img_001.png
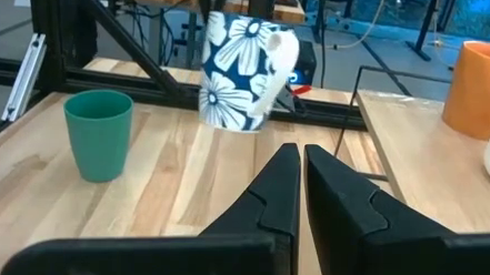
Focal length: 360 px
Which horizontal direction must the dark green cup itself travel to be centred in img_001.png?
right
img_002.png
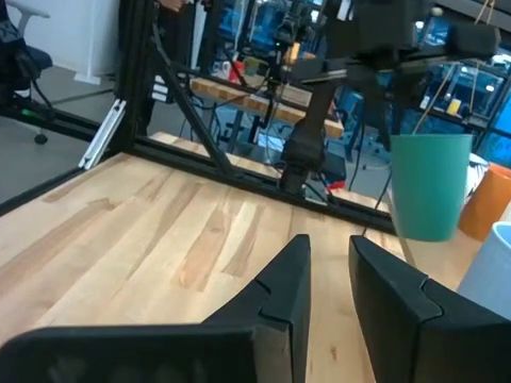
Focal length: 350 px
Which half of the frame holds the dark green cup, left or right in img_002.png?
right
